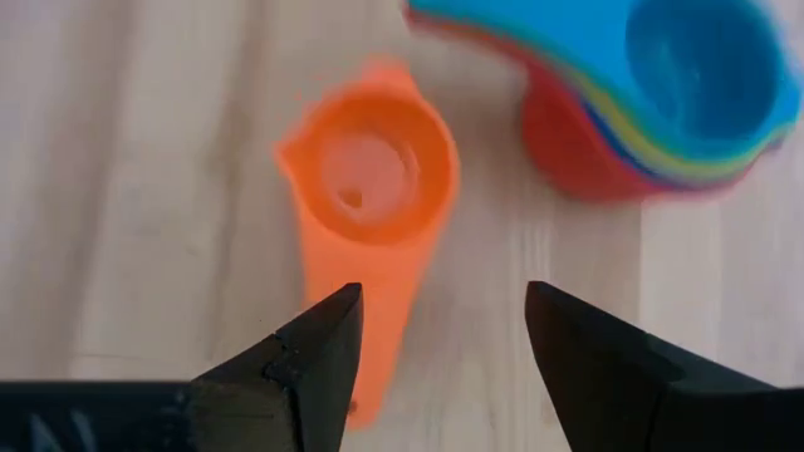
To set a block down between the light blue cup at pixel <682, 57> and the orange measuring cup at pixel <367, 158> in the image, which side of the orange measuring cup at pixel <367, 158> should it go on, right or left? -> Right
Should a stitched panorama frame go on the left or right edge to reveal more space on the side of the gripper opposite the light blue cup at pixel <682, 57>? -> Left
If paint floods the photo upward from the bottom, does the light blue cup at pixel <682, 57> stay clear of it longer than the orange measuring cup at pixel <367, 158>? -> Yes
